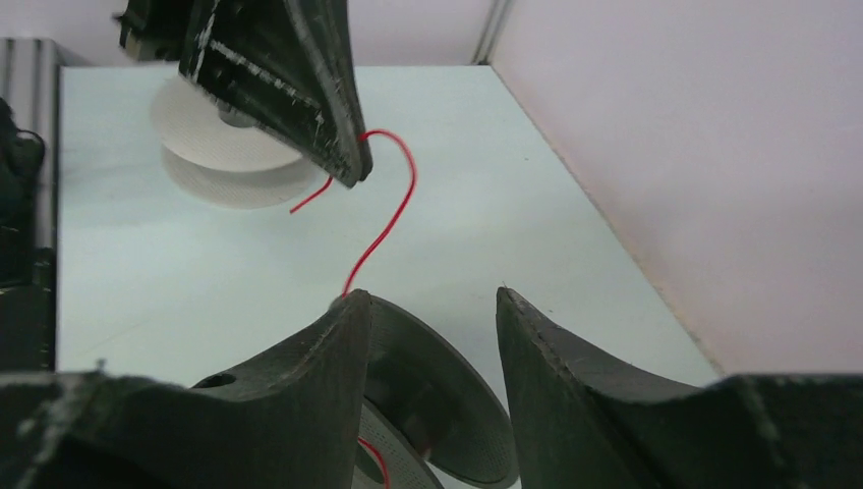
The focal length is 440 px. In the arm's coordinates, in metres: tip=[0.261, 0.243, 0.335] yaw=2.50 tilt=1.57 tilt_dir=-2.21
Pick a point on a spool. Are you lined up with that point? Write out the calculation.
Spool: at (229, 163)
Going straight down, the gripper lands at: (338, 484)
Error right in the picture ~ -0.170 m
Error up in the picture ~ 0.300 m
Picture right, in the arm's axes = (cos(yaw), sin(yaw)) = (cos(2.50), sin(2.50)) = (-0.801, 0.598)
Picture up, in the arm's axes = (-sin(yaw), cos(yaw)) = (-0.598, -0.801)
Move = error right * picture right + error up * picture up = -0.170 * (-0.801, 0.598) + 0.300 * (-0.598, -0.801) = (-0.043, -0.342) m
New position = tip + move = (0.261, 0.243) + (-0.043, -0.342) = (0.218, -0.099) m
Length of the move = sqrt((-0.043)**2 + (-0.342)**2) = 0.345 m
Lined up (within 0.02 m)? 0.345 >= 0.02, so no
